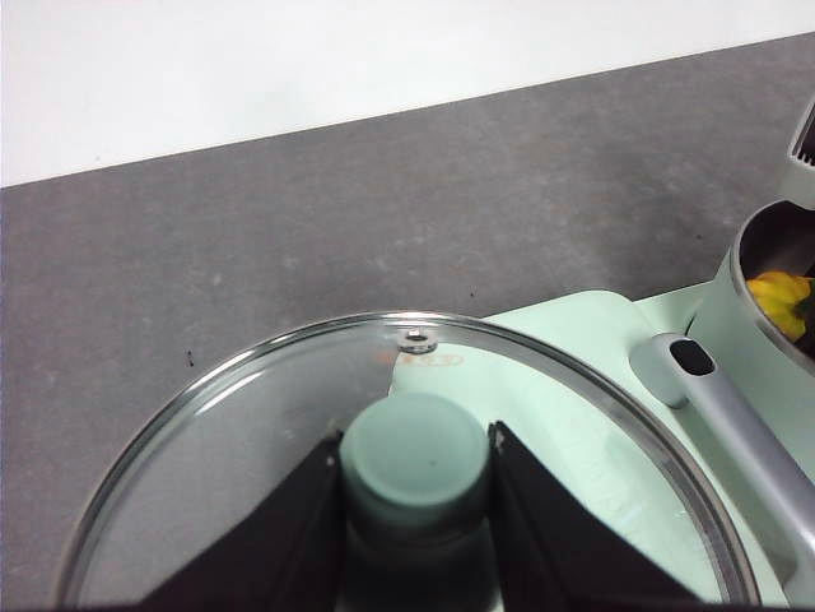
What translation vector, in m, points from the camera to the mint-green knob? Axes: x forward, y left, z up.
(0.106, 0.001, -0.027)
quick one: x, y, z of the lid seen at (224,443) from the camera in m? axes x forward, y left, z up.
(0.160, 0.053, -0.038)
